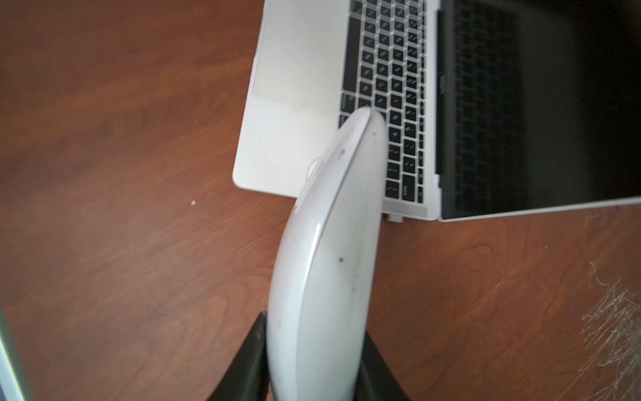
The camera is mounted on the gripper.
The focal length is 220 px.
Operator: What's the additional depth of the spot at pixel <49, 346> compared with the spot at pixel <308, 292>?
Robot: The spot at pixel <49, 346> is 4.0in farther back.
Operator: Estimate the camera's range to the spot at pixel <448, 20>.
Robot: Close to 10.8in.
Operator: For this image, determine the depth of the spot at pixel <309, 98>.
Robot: It's roughly 9.3in from the lens.
